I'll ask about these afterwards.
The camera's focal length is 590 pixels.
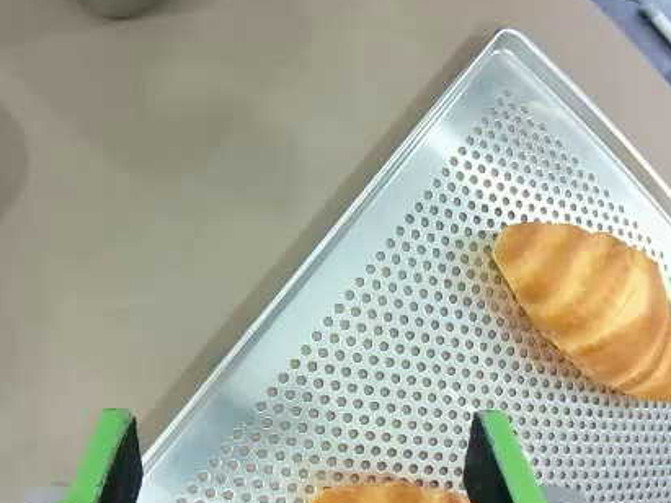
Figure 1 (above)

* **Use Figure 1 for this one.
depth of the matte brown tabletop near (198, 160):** 266 millimeters
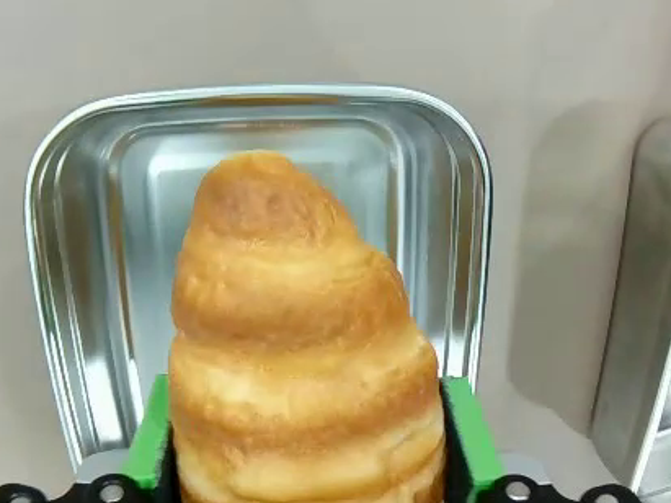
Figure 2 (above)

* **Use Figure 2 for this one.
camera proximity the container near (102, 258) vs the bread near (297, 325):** the bread
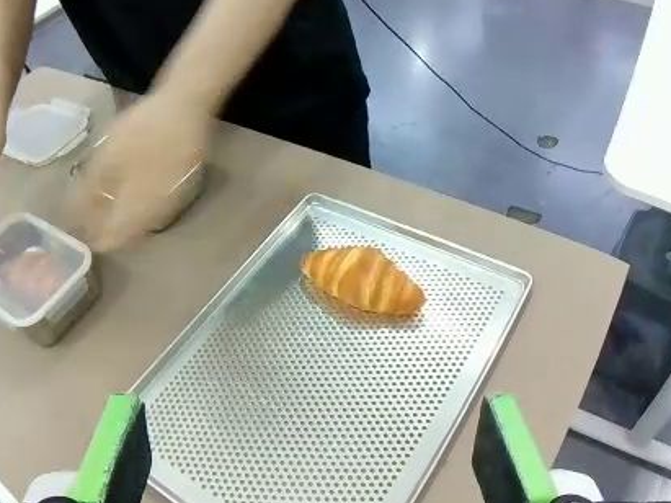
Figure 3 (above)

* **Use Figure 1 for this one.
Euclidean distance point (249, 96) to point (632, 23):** 1660 millimeters
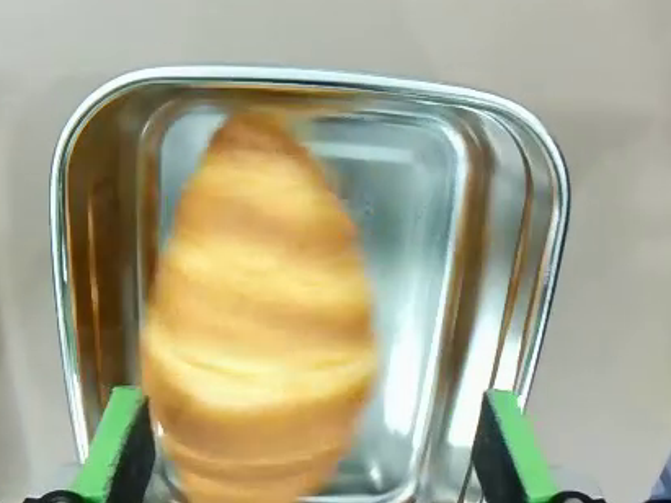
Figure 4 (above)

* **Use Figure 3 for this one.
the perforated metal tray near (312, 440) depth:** 552 millimeters
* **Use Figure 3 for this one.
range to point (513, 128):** 2220 millimeters
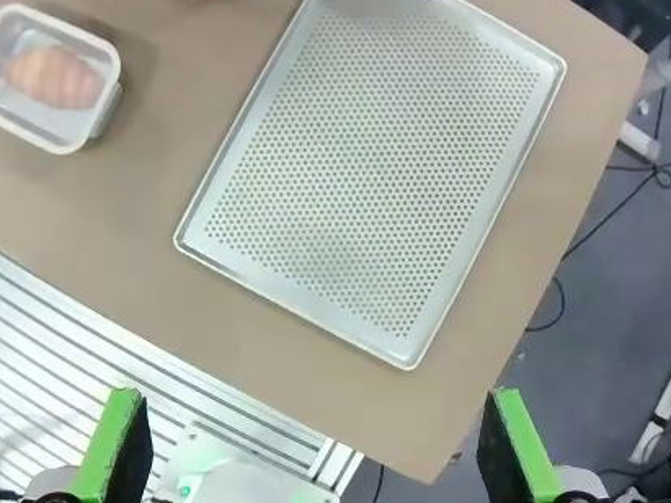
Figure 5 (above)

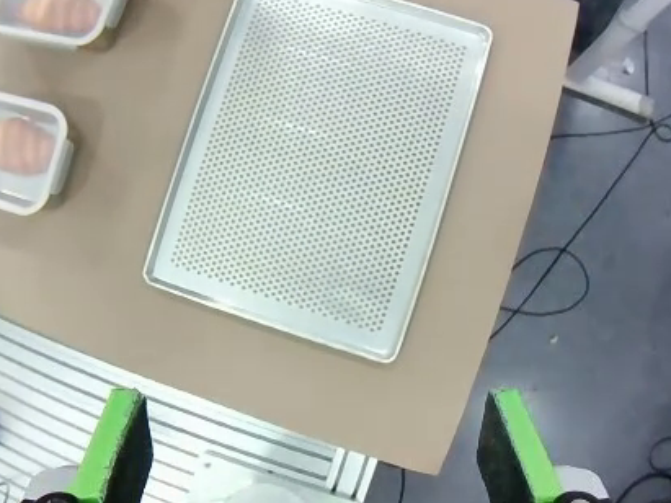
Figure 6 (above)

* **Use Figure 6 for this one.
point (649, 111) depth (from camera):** 1464 millimeters
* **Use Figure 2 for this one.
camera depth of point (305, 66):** 198 millimeters
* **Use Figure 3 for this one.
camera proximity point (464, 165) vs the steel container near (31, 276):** the steel container near (31, 276)
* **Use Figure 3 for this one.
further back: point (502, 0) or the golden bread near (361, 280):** point (502, 0)
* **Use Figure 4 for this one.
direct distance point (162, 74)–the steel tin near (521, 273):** 107 millimeters
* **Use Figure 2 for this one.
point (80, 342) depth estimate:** 176 millimeters
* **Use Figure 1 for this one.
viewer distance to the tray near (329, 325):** 270 millimeters
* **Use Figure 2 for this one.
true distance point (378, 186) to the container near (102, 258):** 101 millimeters
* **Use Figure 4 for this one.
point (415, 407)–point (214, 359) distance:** 93 millimeters
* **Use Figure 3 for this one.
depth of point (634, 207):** 1879 millimeters
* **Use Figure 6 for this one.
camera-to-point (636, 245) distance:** 1493 millimeters
